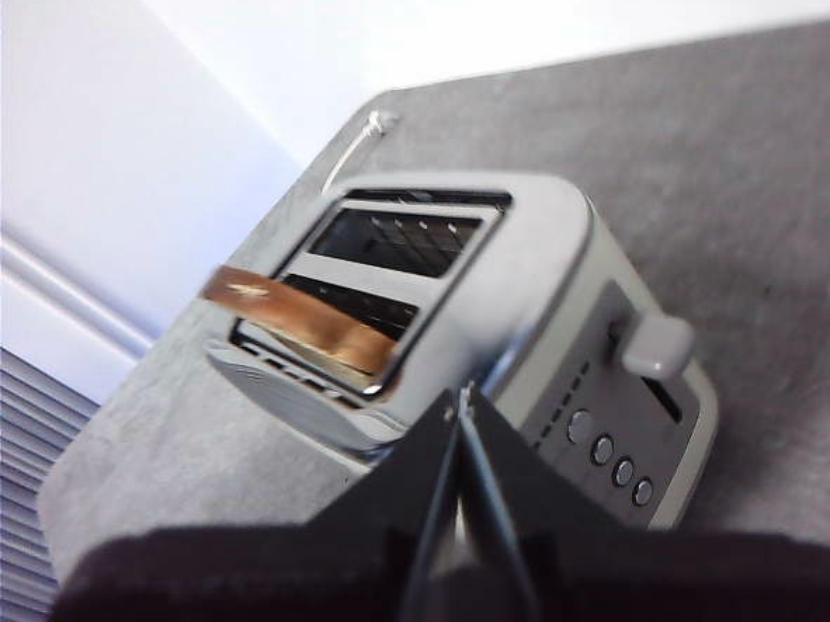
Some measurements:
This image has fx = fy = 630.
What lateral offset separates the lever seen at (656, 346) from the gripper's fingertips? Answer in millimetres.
right: 76 millimetres
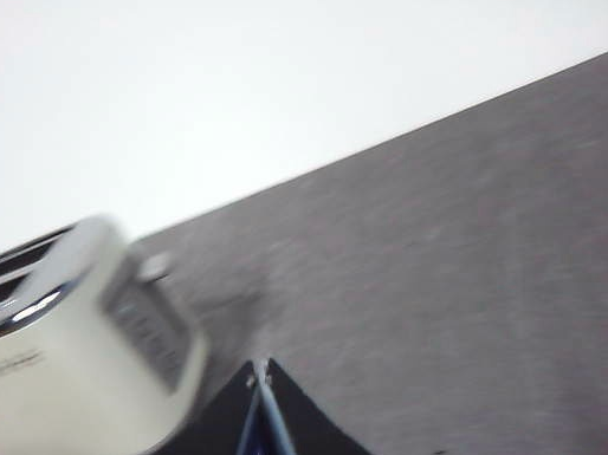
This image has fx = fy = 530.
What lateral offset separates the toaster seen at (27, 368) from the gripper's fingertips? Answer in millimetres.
left: 169 millimetres
